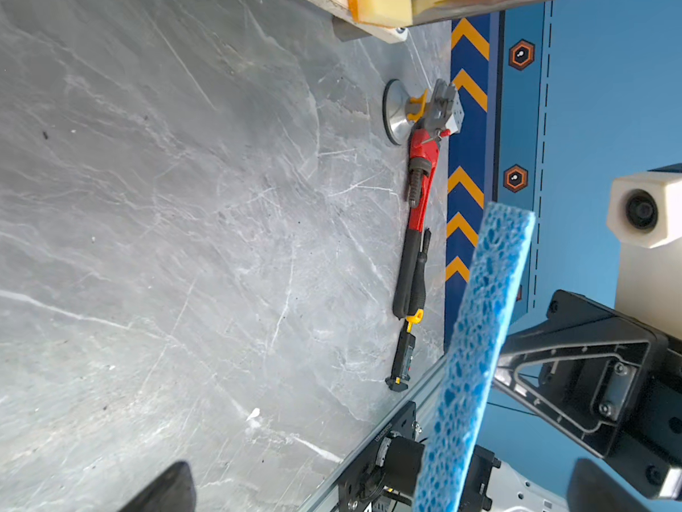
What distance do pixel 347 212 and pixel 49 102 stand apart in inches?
10.38

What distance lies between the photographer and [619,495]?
0.07 m

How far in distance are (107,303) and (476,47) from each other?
2.306 feet

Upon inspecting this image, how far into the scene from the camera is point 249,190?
0.31 meters

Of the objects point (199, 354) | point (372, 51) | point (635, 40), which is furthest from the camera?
point (635, 40)

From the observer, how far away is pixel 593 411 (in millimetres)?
182

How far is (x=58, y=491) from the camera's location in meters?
0.22

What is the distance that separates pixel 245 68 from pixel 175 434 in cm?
25.0

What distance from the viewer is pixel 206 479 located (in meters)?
0.30

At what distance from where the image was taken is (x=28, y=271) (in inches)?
8.04

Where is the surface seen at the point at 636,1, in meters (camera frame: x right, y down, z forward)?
(0.450, -0.361, 0.543)

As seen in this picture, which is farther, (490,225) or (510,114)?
(510,114)

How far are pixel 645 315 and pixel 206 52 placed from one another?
31.3cm

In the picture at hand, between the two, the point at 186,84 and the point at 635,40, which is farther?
the point at 635,40

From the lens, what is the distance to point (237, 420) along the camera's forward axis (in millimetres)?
317

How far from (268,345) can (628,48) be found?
66.8 cm

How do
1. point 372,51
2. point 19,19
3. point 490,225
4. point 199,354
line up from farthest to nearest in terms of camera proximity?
point 372,51 > point 199,354 > point 19,19 > point 490,225

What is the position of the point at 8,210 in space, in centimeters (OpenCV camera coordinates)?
(-15.2, -2.0, 19.6)

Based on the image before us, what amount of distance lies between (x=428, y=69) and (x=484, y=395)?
1.825 ft

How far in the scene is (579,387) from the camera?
0.19 meters

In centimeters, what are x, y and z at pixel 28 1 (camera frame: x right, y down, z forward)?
(-14.3, -11.0, 19.8)

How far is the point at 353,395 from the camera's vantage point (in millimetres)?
461

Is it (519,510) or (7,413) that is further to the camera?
(519,510)
